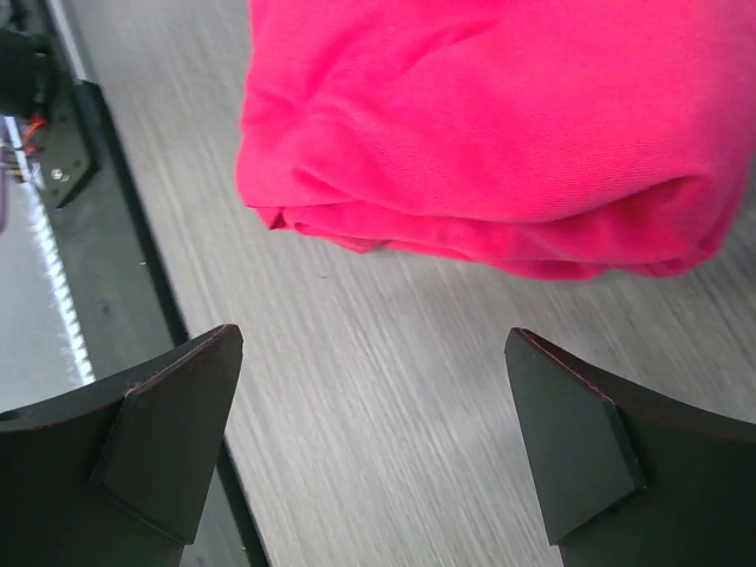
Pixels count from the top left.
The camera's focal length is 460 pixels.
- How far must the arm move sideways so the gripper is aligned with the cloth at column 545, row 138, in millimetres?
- 46mm to the right
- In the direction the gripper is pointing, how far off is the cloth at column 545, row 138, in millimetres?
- 25mm
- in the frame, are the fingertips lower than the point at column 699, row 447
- no
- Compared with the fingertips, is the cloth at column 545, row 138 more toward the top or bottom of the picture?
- top
